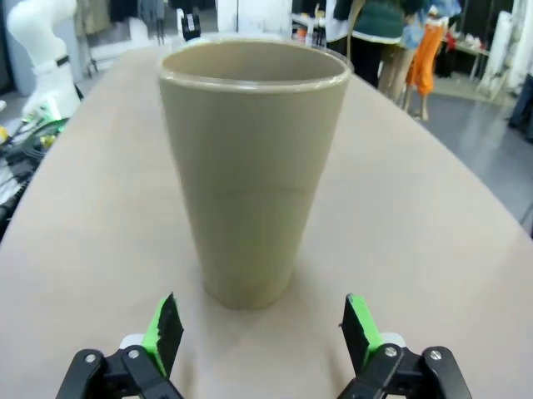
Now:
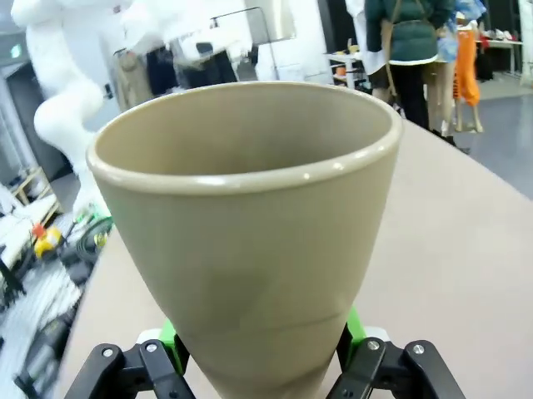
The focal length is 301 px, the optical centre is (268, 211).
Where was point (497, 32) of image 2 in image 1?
[468, 36]
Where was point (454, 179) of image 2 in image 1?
[388, 123]
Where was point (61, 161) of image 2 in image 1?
[6, 78]
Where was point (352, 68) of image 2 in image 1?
[313, 32]
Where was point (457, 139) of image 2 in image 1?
hidden
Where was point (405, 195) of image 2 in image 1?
[344, 124]
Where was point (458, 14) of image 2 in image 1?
[432, 8]
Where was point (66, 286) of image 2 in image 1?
[7, 181]
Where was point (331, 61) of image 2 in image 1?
[293, 21]
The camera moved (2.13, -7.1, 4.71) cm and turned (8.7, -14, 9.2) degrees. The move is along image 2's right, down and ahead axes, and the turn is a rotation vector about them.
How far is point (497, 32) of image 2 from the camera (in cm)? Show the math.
In image 1: (468, 36)
Lens distortion: too large to triangulate
Depth ≈ 333.9 cm
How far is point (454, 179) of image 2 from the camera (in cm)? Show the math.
In image 1: (388, 123)
Lens distortion: too large to triangulate
Depth ≈ 36.3 cm
